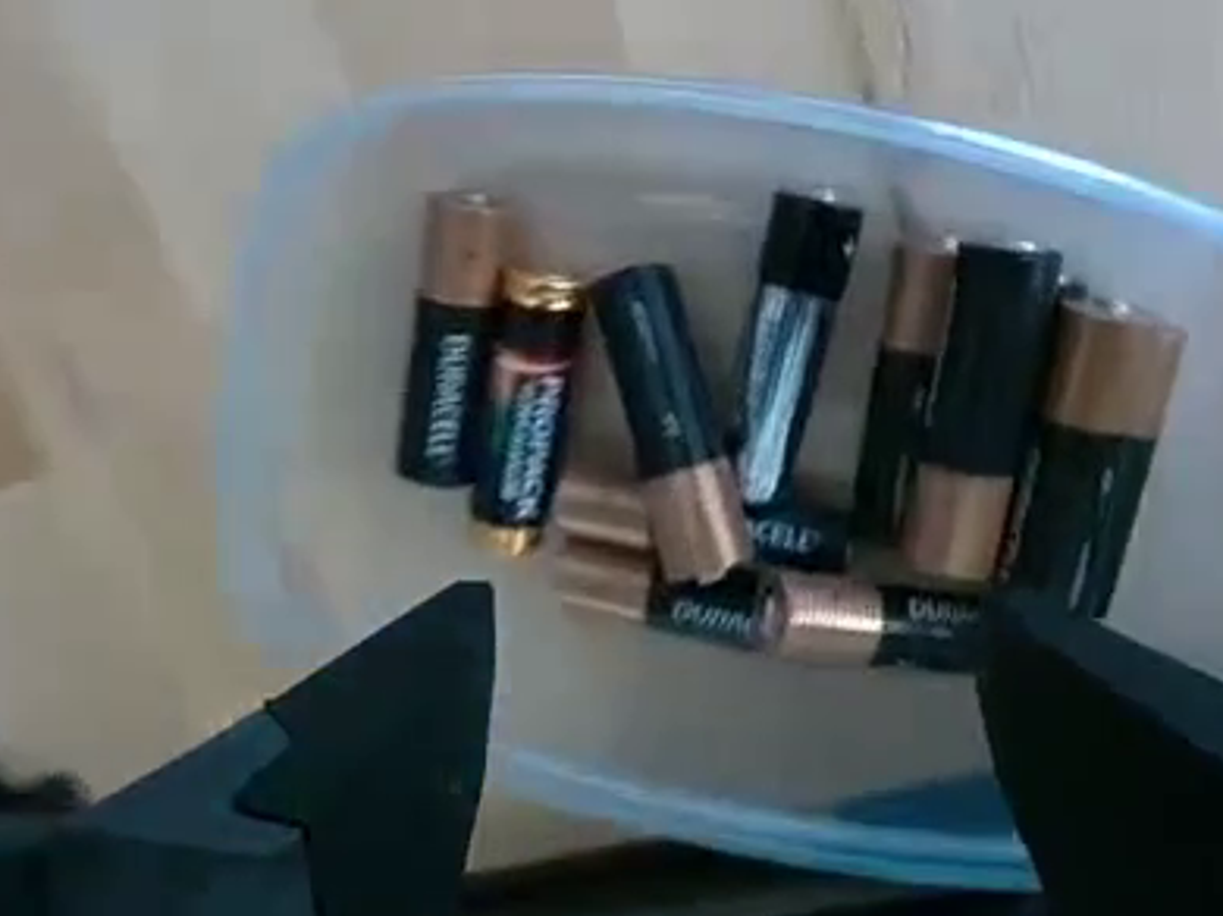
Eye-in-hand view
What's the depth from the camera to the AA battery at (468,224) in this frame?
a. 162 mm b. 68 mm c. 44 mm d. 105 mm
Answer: a.
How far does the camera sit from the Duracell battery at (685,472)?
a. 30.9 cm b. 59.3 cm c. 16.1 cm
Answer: c.
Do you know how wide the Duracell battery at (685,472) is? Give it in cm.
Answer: 1.3 cm
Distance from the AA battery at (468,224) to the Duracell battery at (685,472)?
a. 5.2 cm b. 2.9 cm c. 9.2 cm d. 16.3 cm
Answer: a.
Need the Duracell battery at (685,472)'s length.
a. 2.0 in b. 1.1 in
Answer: a.
